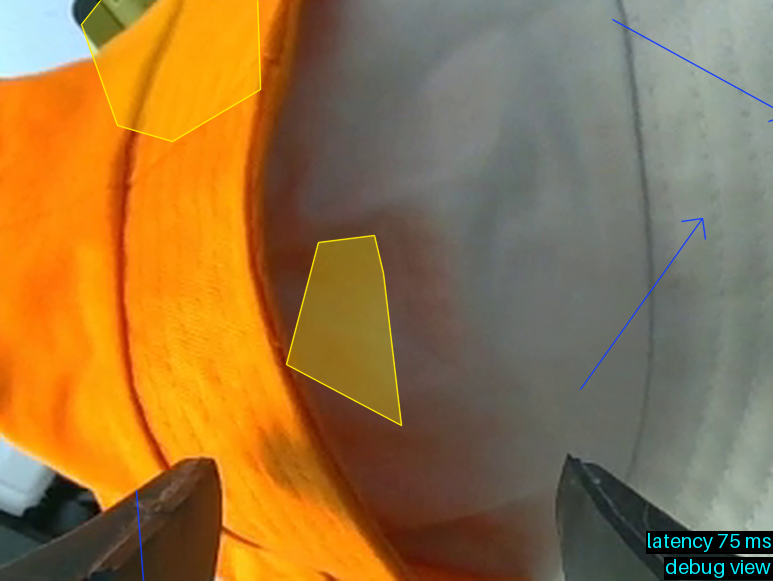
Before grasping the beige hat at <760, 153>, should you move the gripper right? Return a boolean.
True
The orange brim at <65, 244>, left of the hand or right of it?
Measured against the claw, the orange brim at <65, 244> lies left.
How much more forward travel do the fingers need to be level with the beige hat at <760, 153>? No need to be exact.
In the gripper's forward direction, the gap from the tips to the beige hat at <760, 153> measures 48 millimeters.
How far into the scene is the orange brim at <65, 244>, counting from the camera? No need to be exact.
The orange brim at <65, 244> appears at a camera distance of 187 millimeters.
